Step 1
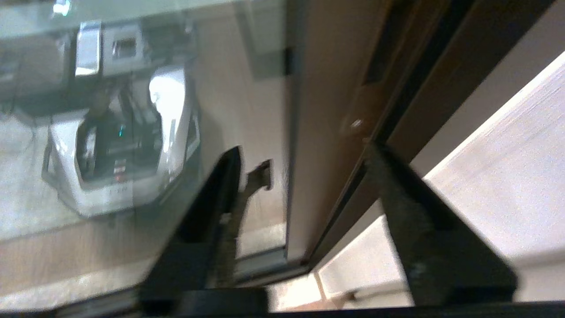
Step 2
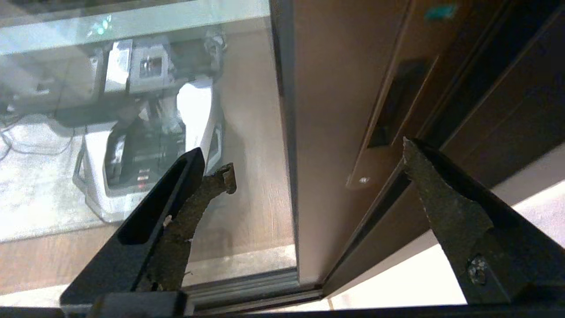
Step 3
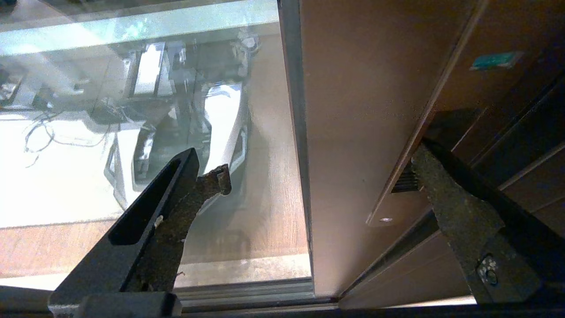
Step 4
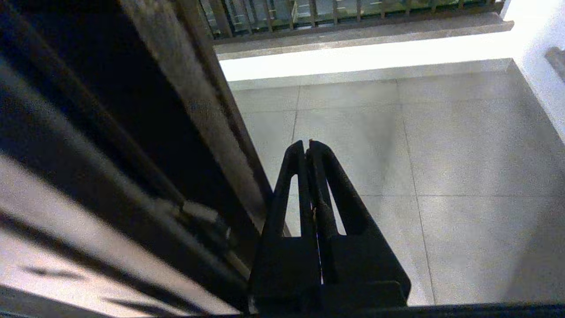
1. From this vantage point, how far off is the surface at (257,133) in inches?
74.9 inches
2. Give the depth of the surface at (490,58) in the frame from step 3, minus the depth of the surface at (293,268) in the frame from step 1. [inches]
-42.7 inches
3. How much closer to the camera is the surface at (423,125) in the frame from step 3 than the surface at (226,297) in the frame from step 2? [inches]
39.8 inches
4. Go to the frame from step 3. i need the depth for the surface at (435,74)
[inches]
3.6 inches
